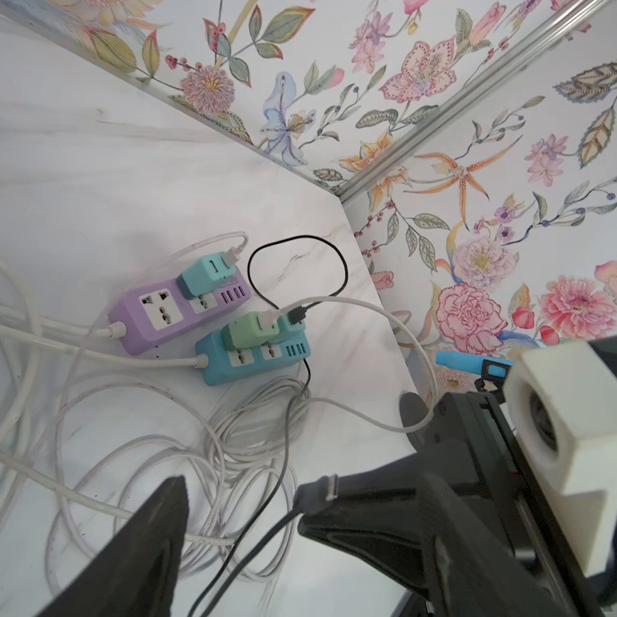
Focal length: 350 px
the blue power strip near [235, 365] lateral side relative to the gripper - Left.
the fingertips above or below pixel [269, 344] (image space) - Below.
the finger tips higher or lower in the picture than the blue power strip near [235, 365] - Lower.
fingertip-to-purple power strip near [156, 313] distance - 264 mm.
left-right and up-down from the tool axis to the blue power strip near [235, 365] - Left by 73 mm and down by 133 mm.
